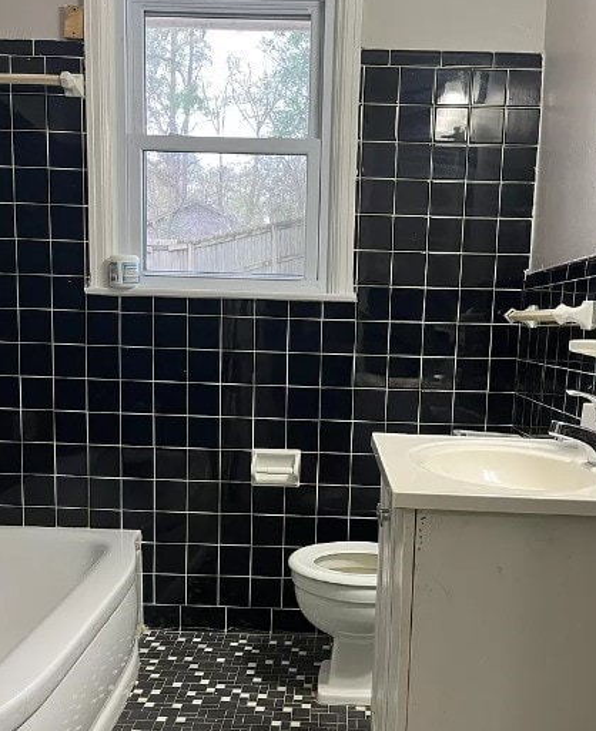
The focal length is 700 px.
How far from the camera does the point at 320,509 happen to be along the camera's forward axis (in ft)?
8.46

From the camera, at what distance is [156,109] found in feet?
8.47

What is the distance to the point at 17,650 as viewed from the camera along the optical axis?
1628 mm

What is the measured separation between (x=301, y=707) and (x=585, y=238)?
5.34 ft

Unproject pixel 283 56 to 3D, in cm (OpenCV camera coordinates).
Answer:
(-5, -111, 255)

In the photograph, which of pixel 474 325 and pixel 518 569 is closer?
pixel 518 569

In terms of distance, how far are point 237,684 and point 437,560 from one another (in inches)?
52.5

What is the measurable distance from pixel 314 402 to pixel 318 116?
1.03m

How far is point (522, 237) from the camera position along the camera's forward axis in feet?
8.13

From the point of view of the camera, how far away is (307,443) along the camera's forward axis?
8.40ft

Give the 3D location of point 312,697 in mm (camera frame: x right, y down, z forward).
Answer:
(47, 1043, 2159)

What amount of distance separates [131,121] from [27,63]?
1.27 feet

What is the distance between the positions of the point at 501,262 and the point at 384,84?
74 cm

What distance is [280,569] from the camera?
2.59m

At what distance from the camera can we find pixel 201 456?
8.46ft

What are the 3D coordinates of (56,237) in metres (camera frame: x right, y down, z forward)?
(-0.87, -0.46, 2.54)

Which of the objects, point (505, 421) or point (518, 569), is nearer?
point (518, 569)

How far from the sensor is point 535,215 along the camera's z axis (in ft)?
8.06

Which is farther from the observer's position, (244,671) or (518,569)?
(244,671)

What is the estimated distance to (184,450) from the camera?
102 inches

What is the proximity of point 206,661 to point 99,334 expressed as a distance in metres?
1.22
